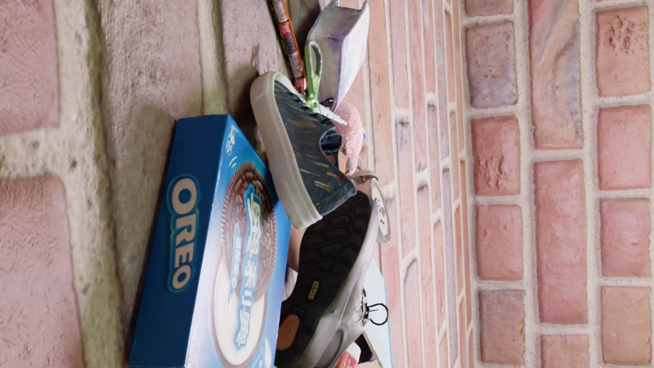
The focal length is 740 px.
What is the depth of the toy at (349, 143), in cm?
111.5
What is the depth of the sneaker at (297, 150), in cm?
80.5
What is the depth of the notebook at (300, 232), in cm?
97.1
